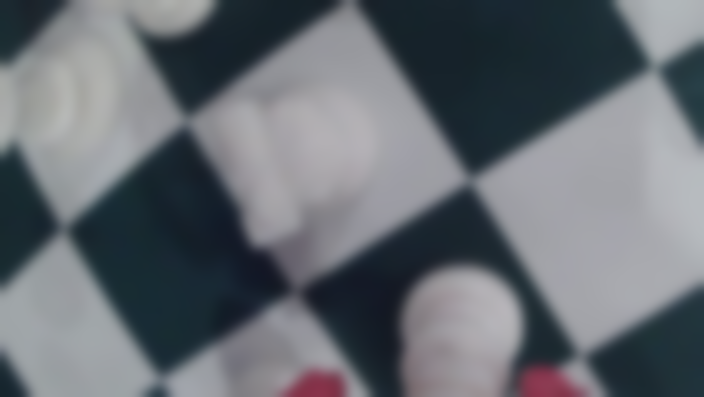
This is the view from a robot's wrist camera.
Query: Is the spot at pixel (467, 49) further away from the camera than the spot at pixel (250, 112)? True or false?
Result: true
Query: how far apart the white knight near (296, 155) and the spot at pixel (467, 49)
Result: 3.8 cm
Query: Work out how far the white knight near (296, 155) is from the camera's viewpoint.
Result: 10.1 cm
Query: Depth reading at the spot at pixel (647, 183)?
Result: 11.7 cm
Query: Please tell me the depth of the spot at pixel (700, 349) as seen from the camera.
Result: 12.0 cm
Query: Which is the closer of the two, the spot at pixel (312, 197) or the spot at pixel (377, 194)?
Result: the spot at pixel (312, 197)
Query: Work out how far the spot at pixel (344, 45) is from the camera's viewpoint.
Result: 12.4 cm
